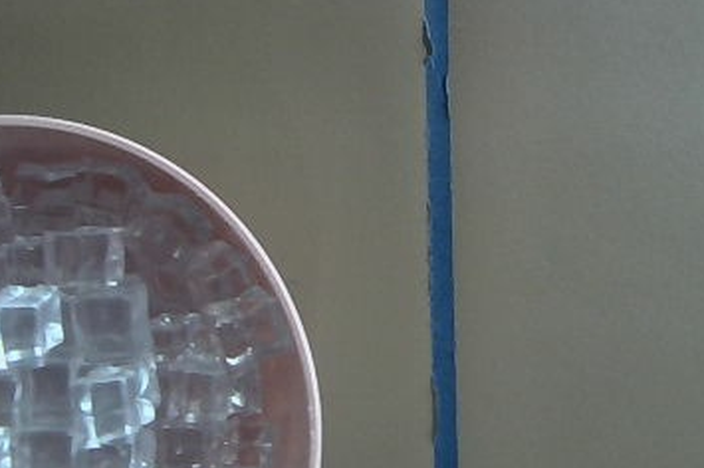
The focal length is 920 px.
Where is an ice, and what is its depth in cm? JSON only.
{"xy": [24, 316], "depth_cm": 32.6}
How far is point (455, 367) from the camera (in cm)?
39.2
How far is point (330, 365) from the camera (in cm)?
39.3
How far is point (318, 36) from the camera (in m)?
0.395
